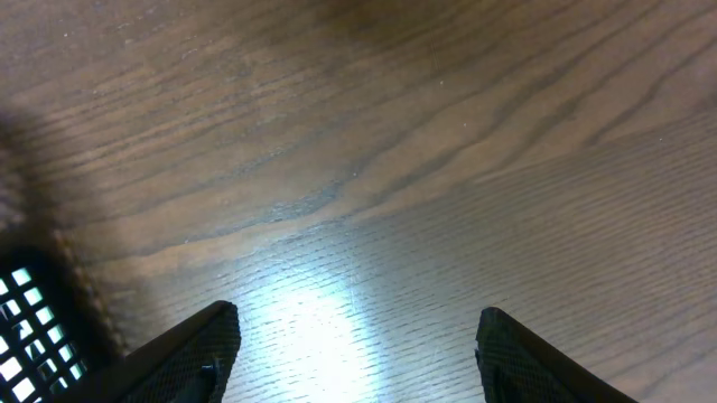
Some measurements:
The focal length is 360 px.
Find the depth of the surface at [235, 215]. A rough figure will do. Somewhere near 0.21 metres.
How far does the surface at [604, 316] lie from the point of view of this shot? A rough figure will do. Roughly 0.23 metres.
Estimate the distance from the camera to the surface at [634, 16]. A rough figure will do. Looks like 0.19 metres.
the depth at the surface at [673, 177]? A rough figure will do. Roughly 0.21 metres.
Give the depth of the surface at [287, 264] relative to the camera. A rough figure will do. Roughly 0.22 metres.
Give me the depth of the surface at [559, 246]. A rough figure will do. 0.22 metres from the camera.
